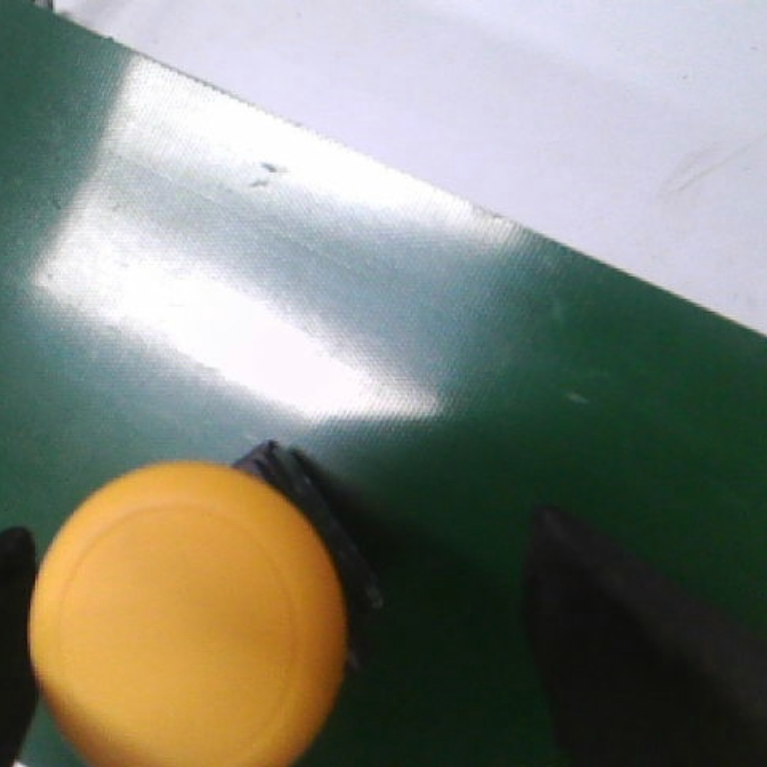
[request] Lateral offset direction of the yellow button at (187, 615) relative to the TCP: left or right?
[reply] The answer is left.
